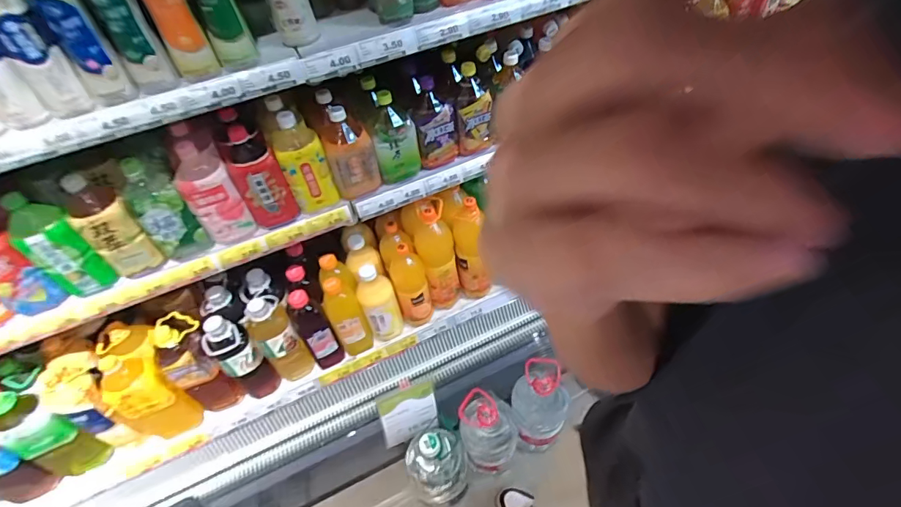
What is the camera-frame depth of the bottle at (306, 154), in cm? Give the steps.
Edge pixels: (279, 111), (327, 208)
Physical span across the line of sight ~ 21.4 cm
Span in the image = sqrt((327 - 279)**2 + (208 - 111)**2) = 108 px
Focal length ~ 440 px
Depth = focal length * physical span / span in the image = 440 * 21.4 / 108 = 87.2 cm
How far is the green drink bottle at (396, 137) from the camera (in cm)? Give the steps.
Edge pixels: (384, 89), (404, 180)
Physical span across the line of sight ~ 19.4 cm
Span in the image = sqrt((404 - 384)**2 + (180 - 89)**2) = 93 px
Depth = focal length * physical span / span in the image = 440 * 19.4 / 93 = 91.8 cm
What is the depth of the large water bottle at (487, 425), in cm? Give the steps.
Edge pixels: (475, 387), (499, 473)
Physical span across the line of sight ~ 24.4 cm
Span in the image = sqrt((499 - 475)**2 + (473 - 387)**2) = 89 px
Depth = focal length * physical span / span in the image = 440 * 24.4 / 89 = 120.6 cm
